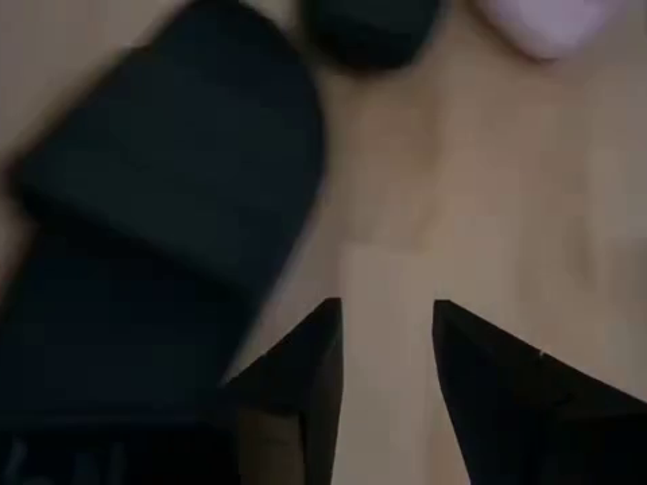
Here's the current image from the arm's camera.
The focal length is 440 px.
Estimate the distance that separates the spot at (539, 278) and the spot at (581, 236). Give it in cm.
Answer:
Roughly 4.0 centimeters.
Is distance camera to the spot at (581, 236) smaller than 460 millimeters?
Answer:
Yes.
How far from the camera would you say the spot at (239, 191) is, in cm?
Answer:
Roughly 16.3 centimeters.
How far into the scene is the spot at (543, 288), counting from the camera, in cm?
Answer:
Roughly 22.8 centimeters.
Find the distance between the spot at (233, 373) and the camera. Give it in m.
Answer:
Roughly 0.187 meters.
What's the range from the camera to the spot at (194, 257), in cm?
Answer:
Roughly 15.0 centimeters.
